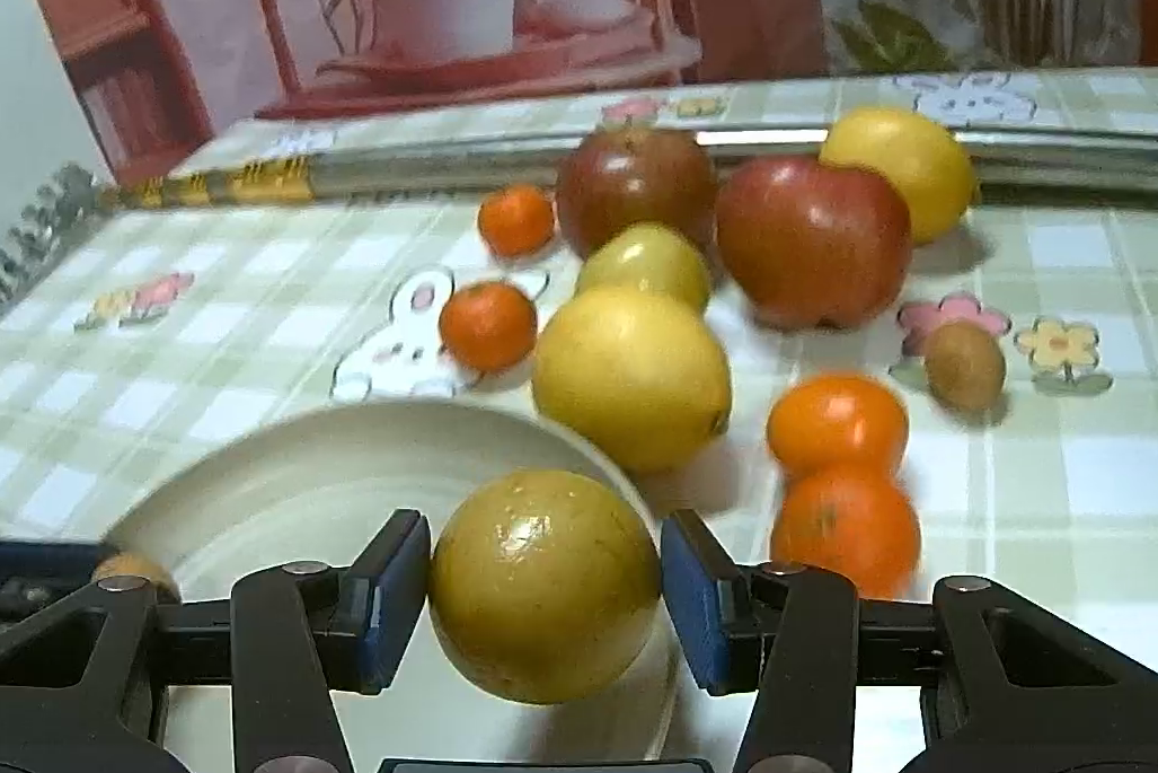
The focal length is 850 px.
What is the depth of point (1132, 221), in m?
0.293
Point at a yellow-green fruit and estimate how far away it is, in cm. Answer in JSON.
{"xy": [542, 586], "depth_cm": 12.5}
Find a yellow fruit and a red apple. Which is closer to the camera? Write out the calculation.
Yellow fruit: pixel (630, 366), depth ~ 23.5 cm
Red apple: pixel (812, 239), depth ~ 26.2 cm
Comparison: 23.5 < 26.2
Closer: yellow fruit
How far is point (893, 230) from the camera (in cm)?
26.0
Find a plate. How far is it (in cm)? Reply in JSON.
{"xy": [311, 483], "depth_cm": 27.9}
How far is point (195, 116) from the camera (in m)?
0.882
